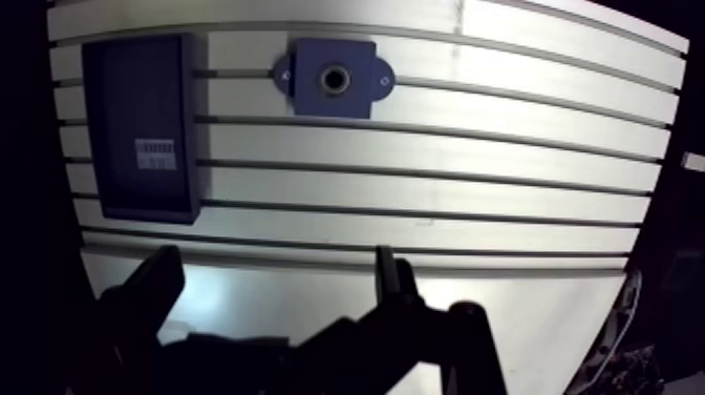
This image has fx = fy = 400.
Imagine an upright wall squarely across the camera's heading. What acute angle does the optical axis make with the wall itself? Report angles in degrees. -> 26°
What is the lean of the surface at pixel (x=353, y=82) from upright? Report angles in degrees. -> 85°
